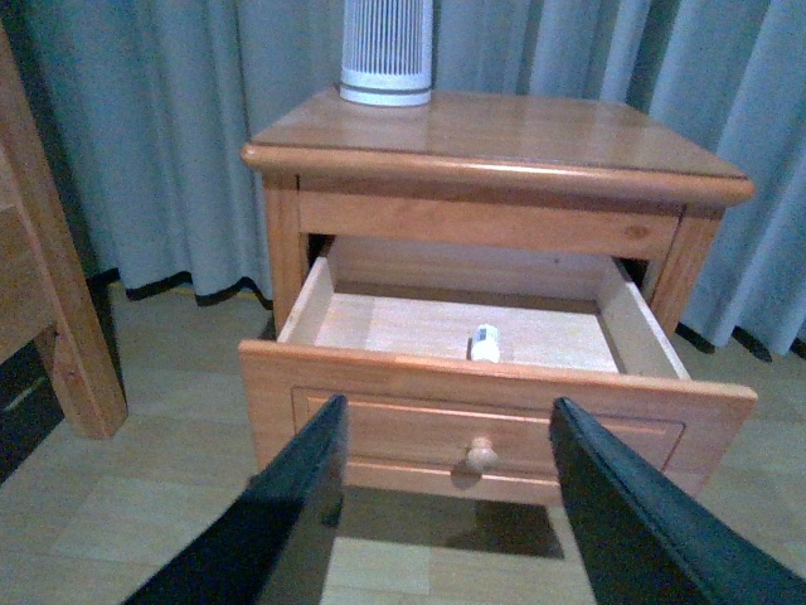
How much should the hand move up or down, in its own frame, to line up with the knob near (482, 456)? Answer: Down 21.5 cm.
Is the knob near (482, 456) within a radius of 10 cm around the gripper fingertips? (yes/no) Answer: No.
